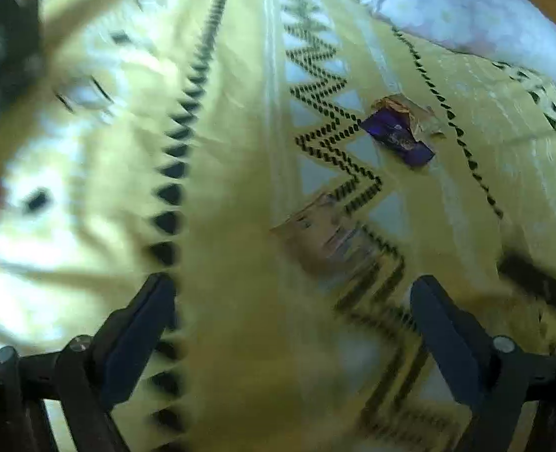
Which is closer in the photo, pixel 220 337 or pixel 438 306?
pixel 438 306

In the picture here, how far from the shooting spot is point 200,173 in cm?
19.4

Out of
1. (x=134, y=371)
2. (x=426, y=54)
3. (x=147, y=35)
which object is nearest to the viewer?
(x=134, y=371)

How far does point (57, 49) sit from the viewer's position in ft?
0.649

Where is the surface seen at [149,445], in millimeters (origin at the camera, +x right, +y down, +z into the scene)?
(-61, 105, 108)

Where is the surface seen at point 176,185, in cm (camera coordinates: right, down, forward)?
(-6.3, -2.4, 18.3)

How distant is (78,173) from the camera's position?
161 mm

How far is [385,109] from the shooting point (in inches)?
11.99

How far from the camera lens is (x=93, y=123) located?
17.9cm

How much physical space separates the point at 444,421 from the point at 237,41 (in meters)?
0.391

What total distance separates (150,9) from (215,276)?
1.048ft

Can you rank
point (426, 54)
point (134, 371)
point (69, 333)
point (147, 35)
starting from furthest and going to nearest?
point (426, 54)
point (147, 35)
point (69, 333)
point (134, 371)

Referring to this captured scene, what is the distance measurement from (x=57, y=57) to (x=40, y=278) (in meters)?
0.205

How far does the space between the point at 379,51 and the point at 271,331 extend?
0.437 metres

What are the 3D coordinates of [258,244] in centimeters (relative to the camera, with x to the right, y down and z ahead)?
(-1.2, 1.1, 18.3)

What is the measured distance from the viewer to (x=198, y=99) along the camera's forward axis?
227mm

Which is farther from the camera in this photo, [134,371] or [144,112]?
[144,112]

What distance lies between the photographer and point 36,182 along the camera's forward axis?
148 millimetres

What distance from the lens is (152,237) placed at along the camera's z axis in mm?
162

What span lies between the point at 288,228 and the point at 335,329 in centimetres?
7.0

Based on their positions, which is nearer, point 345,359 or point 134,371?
point 134,371

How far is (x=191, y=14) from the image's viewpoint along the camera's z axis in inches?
11.41

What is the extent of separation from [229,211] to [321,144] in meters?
0.108
